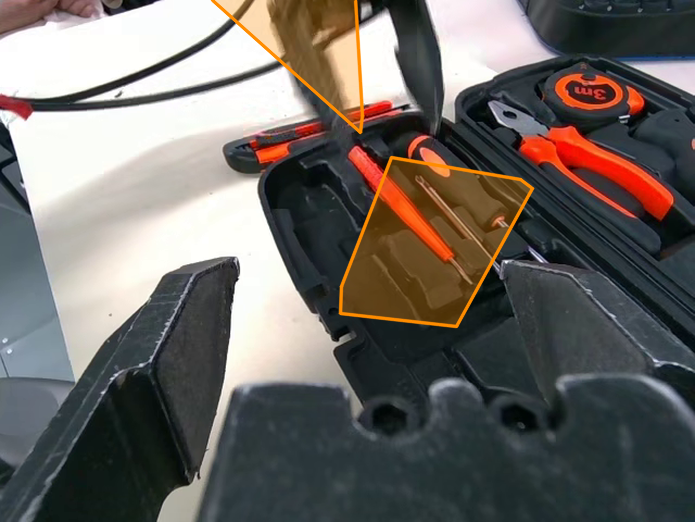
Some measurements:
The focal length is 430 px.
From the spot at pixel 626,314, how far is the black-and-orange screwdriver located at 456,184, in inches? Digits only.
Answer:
7.9
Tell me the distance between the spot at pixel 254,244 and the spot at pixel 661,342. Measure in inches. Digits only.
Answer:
9.1
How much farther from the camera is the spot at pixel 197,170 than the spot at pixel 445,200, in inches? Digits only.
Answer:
2.3
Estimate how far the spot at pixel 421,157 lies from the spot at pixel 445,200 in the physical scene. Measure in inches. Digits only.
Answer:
1.4
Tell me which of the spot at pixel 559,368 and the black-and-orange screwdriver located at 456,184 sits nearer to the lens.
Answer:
spot at pixel 559,368
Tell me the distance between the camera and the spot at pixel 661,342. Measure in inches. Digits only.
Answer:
2.4
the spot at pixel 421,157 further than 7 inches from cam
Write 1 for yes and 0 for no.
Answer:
1
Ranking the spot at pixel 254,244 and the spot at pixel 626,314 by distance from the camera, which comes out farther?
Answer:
spot at pixel 254,244
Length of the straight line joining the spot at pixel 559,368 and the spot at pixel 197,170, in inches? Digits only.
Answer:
11.6
